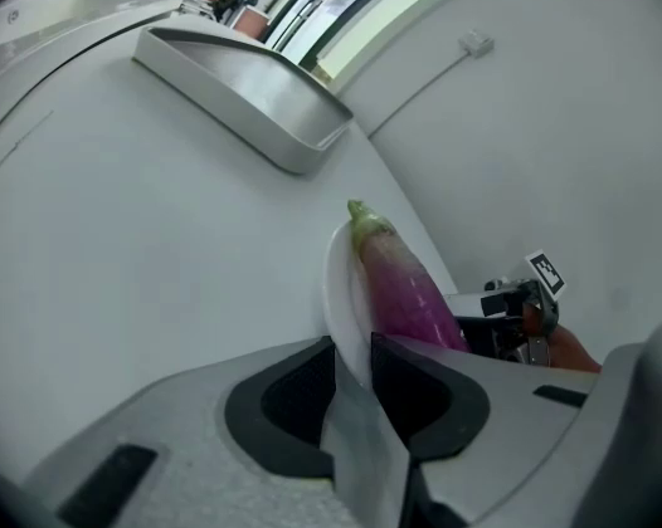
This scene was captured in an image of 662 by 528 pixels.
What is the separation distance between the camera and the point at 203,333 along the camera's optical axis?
0.271 ft

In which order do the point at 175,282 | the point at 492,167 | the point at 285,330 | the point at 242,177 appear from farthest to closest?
the point at 492,167 → the point at 242,177 → the point at 285,330 → the point at 175,282

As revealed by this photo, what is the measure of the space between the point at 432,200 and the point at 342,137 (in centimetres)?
31.8

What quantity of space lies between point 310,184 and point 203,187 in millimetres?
108

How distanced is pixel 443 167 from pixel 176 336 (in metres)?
0.612

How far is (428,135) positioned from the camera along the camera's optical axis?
44.0 centimetres

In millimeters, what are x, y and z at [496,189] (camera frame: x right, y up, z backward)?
(427, 184, -365)

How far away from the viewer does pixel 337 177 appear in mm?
236

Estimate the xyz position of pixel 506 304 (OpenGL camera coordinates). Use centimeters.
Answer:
(18.1, -4.8, -15.3)

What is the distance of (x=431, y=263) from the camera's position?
32.6 centimetres

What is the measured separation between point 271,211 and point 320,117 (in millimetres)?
254

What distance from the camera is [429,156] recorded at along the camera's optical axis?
1.493ft

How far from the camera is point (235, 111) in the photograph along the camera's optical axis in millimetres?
123

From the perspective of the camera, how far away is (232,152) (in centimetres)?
13.6

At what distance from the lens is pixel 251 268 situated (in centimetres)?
11.3

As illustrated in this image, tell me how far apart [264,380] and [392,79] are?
799mm

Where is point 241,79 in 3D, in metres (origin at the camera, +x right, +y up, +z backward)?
(-0.134, 0.254, -0.184)

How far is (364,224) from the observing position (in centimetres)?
13.4

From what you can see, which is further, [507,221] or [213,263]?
[507,221]

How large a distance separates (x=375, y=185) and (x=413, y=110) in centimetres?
39.4

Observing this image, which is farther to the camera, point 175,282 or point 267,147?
point 267,147

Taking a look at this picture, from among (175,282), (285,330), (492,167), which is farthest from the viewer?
(492,167)
